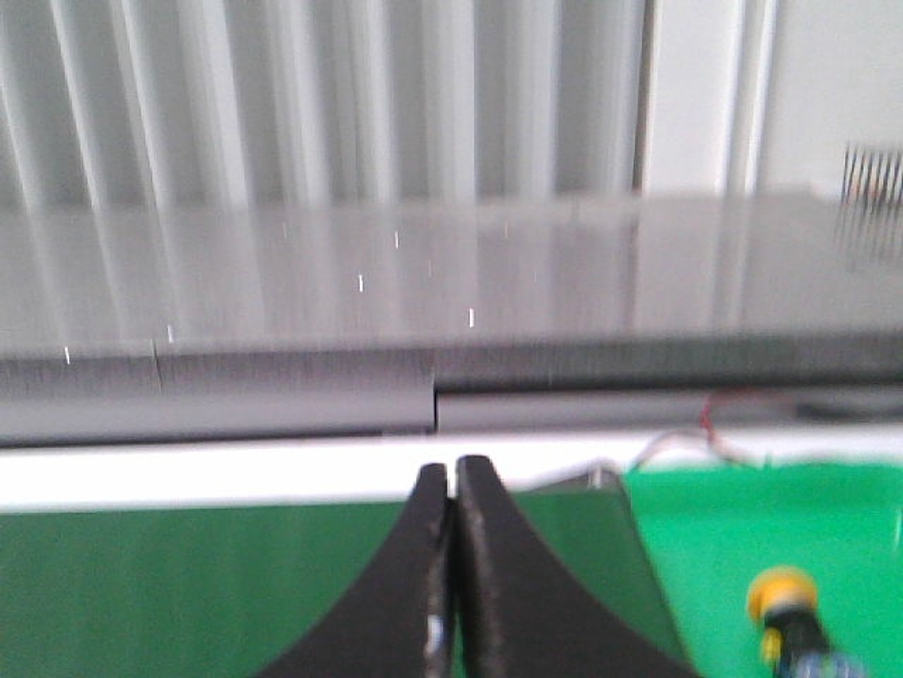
What planar move lines the claw up with the green tray at [720, 526], no forward motion?
(A) right by 19 cm / down by 23 cm
(B) left by 19 cm / down by 23 cm
(C) right by 19 cm / up by 23 cm
(D) left by 19 cm / up by 23 cm
A
What forward advance puts the fingertips level with the green tray at [720, 526]?
(A) 130 cm
(B) 64 cm
(C) 31 cm
C
